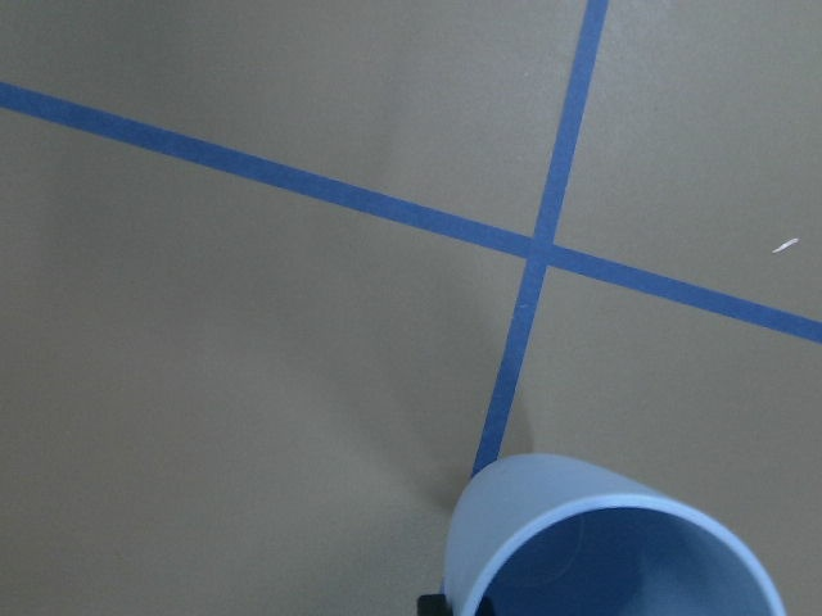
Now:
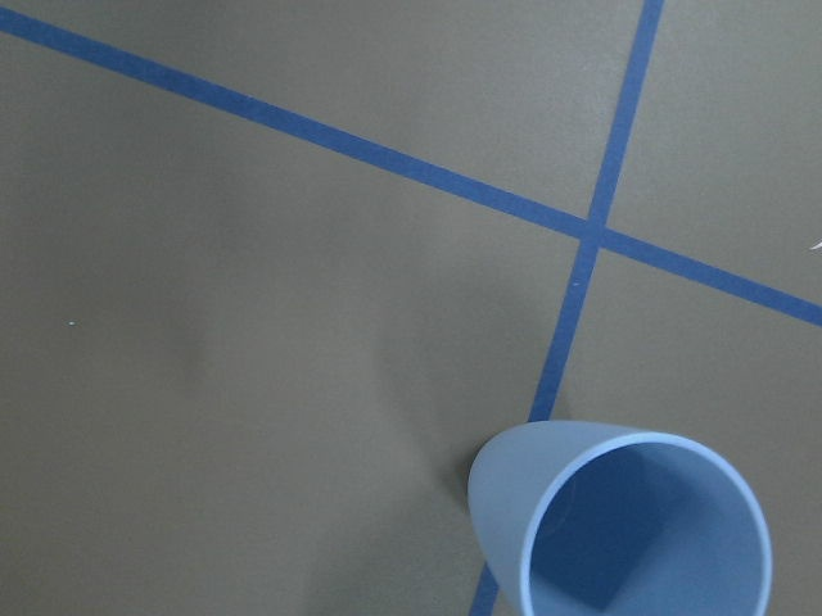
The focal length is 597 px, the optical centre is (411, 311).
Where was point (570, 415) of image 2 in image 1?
[523, 441]
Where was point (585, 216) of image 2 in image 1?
[530, 234]
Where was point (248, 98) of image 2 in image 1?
[164, 131]
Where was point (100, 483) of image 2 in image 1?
[39, 543]
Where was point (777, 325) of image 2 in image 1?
[737, 334]
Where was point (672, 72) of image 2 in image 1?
[619, 73]
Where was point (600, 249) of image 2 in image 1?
[548, 267]
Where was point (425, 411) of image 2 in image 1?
[371, 448]
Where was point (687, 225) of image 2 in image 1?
[640, 236]
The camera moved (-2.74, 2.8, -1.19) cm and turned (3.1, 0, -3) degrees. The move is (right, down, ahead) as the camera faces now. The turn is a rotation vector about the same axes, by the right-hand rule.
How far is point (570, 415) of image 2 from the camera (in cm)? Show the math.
Same point in image 1: (523, 441)
Lens distortion: small
Without the rotation = (523, 441) rotated by (-3.1, 0, 3) degrees = (517, 481)
Shift in y = 481 - 415 = 66 px
Pixels from centre = 481 - 311 = 170 px
Depth = (focal length * move down - pixels from centre * move ahead) / shift = (597 * 2.8 - 170 * (-1.19)) / 66 = (1671.6 - (-202.3)) / 66 = 1873.9 / 66 = 28.4 cm
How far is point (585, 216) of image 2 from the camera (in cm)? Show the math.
Same point in image 1: (530, 234)
Lens distortion: small
Without the rotation = (530, 234) rotated by (-3.1, 0, 3) degrees = (532, 273)
Shift in y = 273 - 216 = 57 px
Pixels from centre = 273 - 311 = -38 px
Depth = (focal length * move down - pixels from centre * move ahead) / shift = (597 * 2.8 - (-38) * (-1.19)) / 57 = (1671.6 - 45.22) / 57 = 1626.38 / 57 = 28.5 cm
